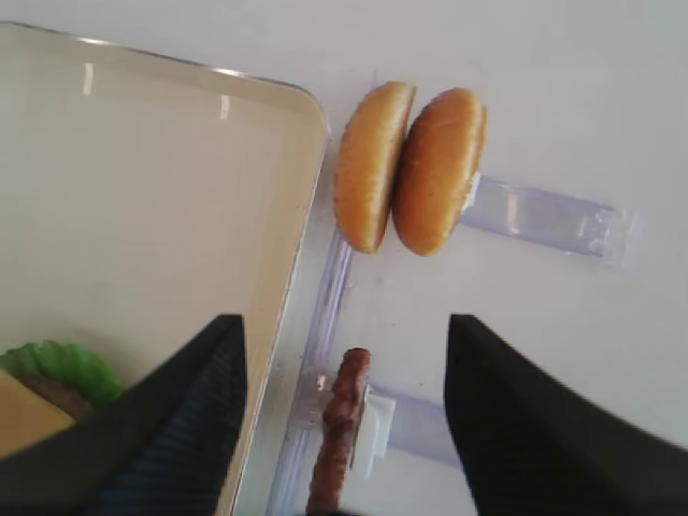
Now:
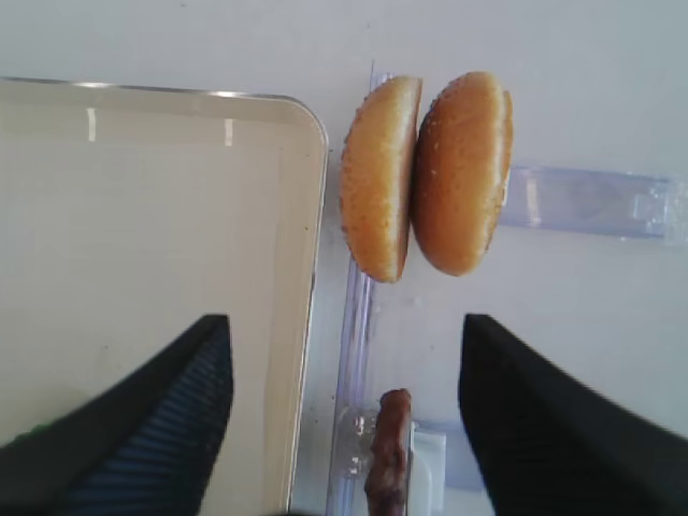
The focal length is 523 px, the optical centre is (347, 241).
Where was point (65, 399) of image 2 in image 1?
[56, 328]
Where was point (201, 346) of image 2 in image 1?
on the gripper
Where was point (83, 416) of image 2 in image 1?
on the gripper
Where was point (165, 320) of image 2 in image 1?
[160, 269]
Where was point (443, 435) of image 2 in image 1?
[393, 400]
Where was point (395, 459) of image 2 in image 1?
[351, 396]
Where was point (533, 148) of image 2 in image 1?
[503, 163]
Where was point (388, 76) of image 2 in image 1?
[388, 81]
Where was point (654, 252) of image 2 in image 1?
[591, 265]
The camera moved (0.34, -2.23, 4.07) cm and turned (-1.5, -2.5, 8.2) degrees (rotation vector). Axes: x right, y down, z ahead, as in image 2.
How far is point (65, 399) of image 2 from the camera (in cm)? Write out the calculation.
Same point in image 1: (56, 328)
Lens distortion: small
Corrected for the turn = (56, 328) rotated by (1.5, 2.5, -8.2) degrees = (100, 350)
Parallax in y = 350 − 399 = -49 px
Pixels from centre = 350 − 241 = 109 px
Depth = (focal length × move down − pixels from centre × move ahead) ÷ parallax = (523 × (-2.23) − 109 × 4.07) ÷ (-49) = (-1166.29 − 443.63) ÷ (-49) = -1609.92 ÷ (-49) = 32.9 cm
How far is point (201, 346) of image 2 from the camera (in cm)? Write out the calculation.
Same point in image 1: it moves with the camera, so can't triangulate
Estimated depth ≈ 10.0 cm
